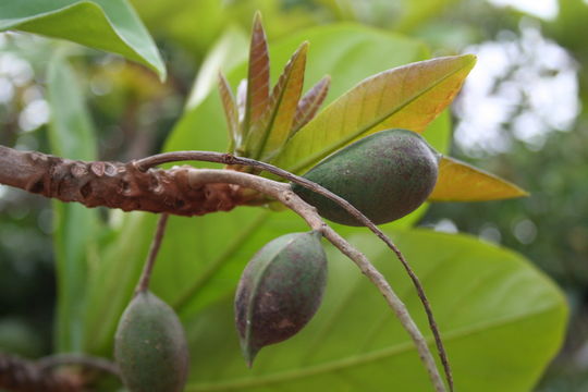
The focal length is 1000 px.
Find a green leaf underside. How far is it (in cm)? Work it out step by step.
Location: (71, 215)
Edge pixels: (60, 53), (73, 350)
Span in the image = √((73 − 60)² + (350 − 53)²) = 297 px
True span ≈ 15.6 cm
Distance from the camera = focal length × true span ÷ span in the image = 1000 × 15.6 ÷ 297 = 52.5 cm
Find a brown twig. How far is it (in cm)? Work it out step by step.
Location: (152, 255)
Edge pixels: (136, 294), (166, 213)
Span in the image = √((166 − 136)² + (294 − 213)²) = 86 px
True span ≈ 3.0 cm
Distance from the camera = focal length × true span ÷ span in the image = 1000 × 3.0 ÷ 86 = 34.9 cm
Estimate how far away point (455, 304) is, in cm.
48.4
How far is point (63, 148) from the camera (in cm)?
50.4
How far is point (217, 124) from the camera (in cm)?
47.2
